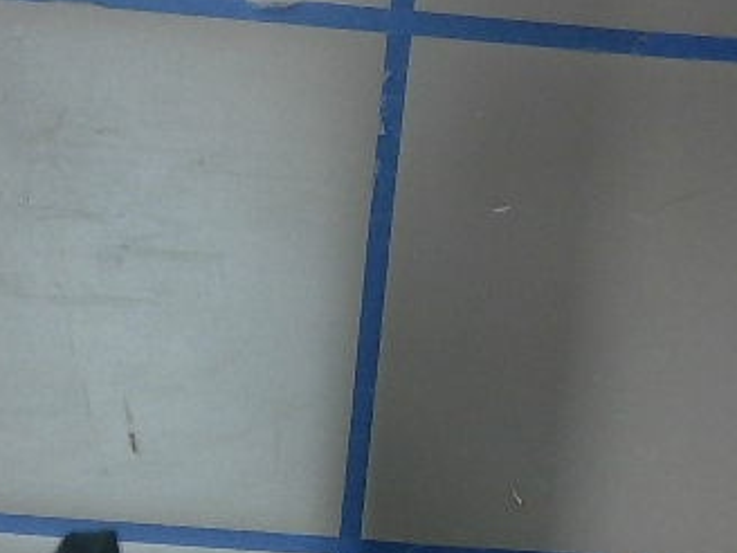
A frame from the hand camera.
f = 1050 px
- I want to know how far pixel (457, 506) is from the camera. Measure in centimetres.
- The distance between the lens and pixel (457, 506) is 48.1 centimetres.
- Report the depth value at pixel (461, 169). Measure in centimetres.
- The z-distance from the camera to pixel (461, 169) is 44.4 centimetres.
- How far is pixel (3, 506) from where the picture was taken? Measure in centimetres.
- Pixel (3, 506) lies at roughly 47.6 centimetres from the camera.
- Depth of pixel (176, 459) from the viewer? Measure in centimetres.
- The distance from the camera to pixel (176, 459) is 47.2 centimetres.
